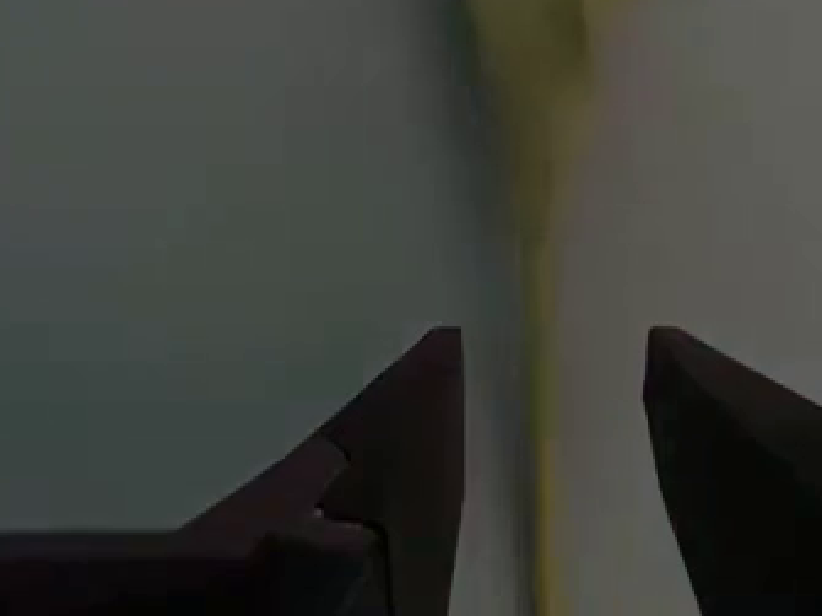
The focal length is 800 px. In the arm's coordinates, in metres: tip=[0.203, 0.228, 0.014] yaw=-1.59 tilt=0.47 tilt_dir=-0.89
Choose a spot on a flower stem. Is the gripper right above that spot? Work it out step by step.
Flower stem: at (543, 239)
Spot straight below the gripper: (507, 335)
Error right in the picture ≈ 0.006 m
Error up in the picture ≈ 0.015 m
Picture right, in the arm's axes = (cos(yaw), sin(yaw)) = (cos(-1.59), sin(-1.59)) = (-0.019, -1.000)
Picture up, in the arm's axes = (-sin(yaw), cos(yaw)) = (1.000, -0.019)
Move = error right × picture right + error up × picture up = 0.006 × (-0.019, -1.000) + 0.015 × (1.000, -0.019) = (0.015, -0.006) m
New position = tip + move = (0.203, 0.228) + (0.015, -0.006) = (0.218, 0.222) m
Distance to move = √(0.015² + (-0.006)²) = 0.016 m
Lined up (within 0.02 m)? 0.016 < 0.02, so yes
